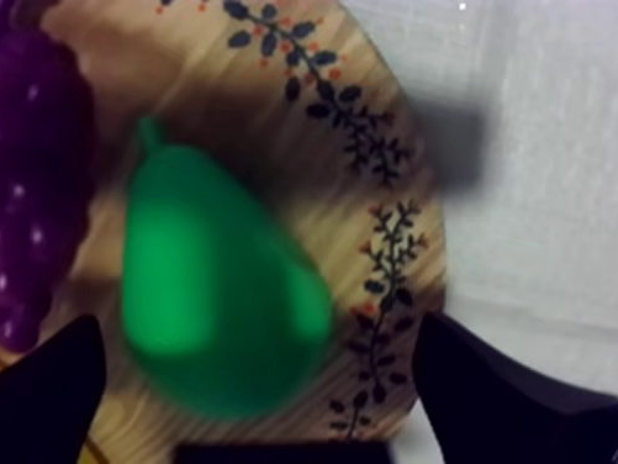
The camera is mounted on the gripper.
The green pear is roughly 7.4 centimeters across.
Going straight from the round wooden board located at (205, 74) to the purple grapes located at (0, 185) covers 7.8 centimeters.
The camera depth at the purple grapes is 12.8 centimeters.
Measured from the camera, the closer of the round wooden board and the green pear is the green pear.
